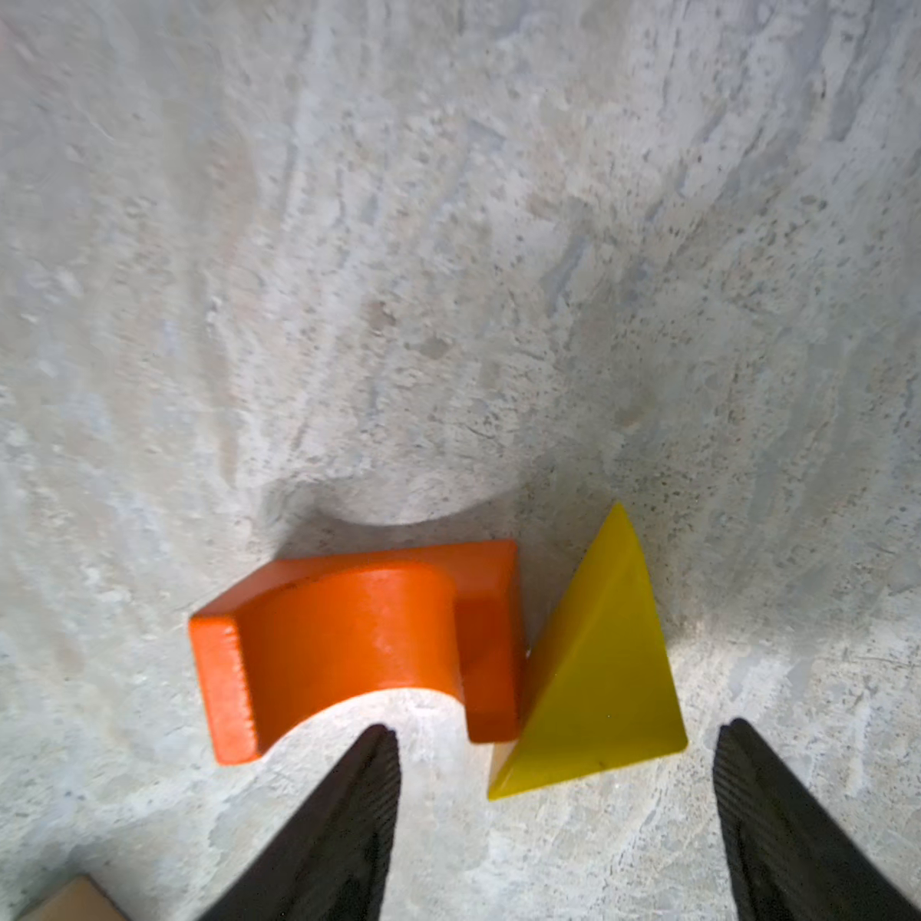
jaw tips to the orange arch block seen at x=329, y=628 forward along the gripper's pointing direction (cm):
1.6
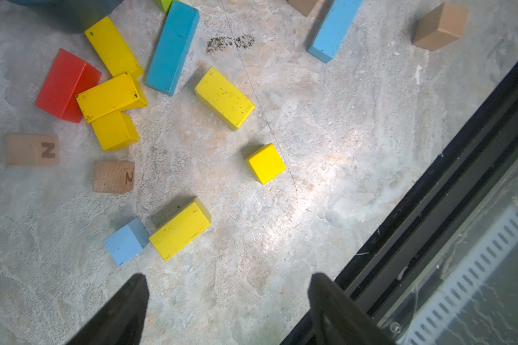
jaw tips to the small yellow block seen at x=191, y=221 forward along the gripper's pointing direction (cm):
10.0
